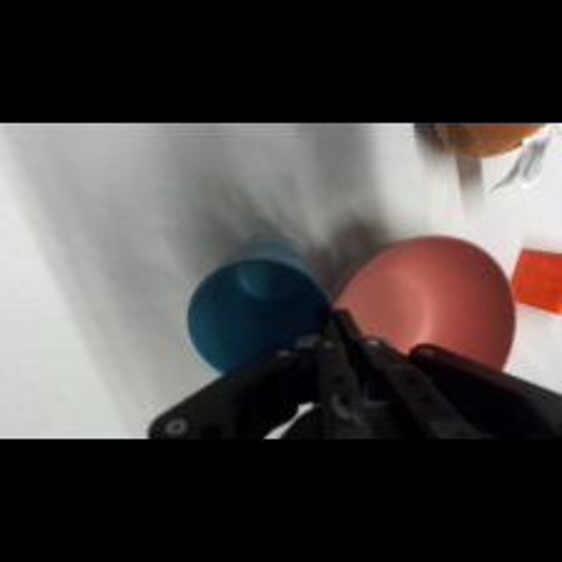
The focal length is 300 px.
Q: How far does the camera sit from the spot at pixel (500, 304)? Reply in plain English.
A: Roughly 26.1 cm from the viewpoint.
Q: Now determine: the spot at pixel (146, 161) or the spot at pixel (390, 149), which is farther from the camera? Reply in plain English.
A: It's the spot at pixel (390, 149).
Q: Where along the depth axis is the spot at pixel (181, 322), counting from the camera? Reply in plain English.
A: 26.4 cm from the camera.
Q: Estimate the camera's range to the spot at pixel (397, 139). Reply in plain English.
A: Roughly 26.7 cm from the viewpoint.
